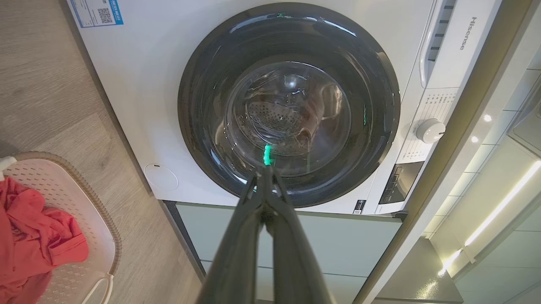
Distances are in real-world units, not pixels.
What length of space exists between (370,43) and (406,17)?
73 mm

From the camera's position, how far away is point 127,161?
62.9 cm

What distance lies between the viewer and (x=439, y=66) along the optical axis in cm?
37.4

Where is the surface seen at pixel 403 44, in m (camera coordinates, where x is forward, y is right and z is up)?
(0.360, 0.239, 0.183)

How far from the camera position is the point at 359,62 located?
373 millimetres

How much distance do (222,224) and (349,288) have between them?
2.394ft

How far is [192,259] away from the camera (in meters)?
1.072

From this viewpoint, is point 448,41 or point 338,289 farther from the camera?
point 338,289

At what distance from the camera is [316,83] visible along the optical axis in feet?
1.452

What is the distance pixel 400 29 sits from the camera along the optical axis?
34.7 centimetres

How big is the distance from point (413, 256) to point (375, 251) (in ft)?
2.606

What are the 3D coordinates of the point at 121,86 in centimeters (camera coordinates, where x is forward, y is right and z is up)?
(49.4, -36.3, 14.8)

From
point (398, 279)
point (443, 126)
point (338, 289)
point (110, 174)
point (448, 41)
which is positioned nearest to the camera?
point (448, 41)

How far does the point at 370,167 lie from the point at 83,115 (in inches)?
27.87

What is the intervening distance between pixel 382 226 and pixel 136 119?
82.0 cm

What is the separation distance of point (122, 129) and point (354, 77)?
24.08 inches

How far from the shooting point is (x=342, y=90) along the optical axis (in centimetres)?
43.2

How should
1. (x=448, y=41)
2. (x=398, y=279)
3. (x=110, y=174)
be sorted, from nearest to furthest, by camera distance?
(x=448, y=41), (x=110, y=174), (x=398, y=279)

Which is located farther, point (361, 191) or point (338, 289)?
point (338, 289)

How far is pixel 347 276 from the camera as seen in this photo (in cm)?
92.7

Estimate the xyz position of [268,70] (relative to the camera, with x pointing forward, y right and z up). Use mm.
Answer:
(437, -3, 161)

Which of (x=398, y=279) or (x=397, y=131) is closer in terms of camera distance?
(x=397, y=131)

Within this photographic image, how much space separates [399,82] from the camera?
0.398 m
